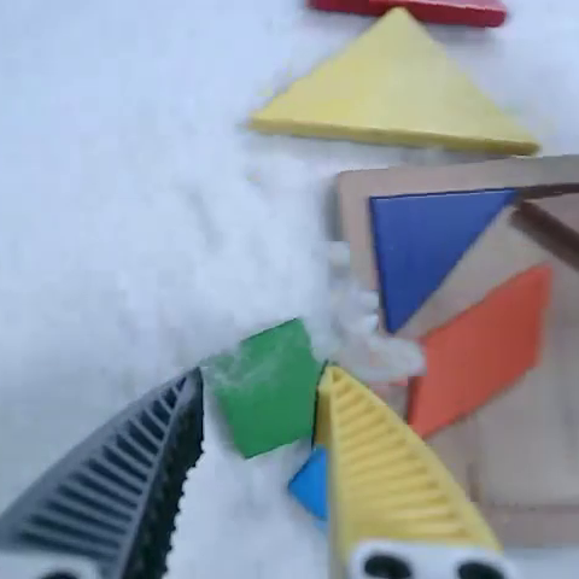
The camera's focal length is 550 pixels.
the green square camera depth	16.9 cm
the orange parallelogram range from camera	17.2 cm
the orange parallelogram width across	2.8 cm
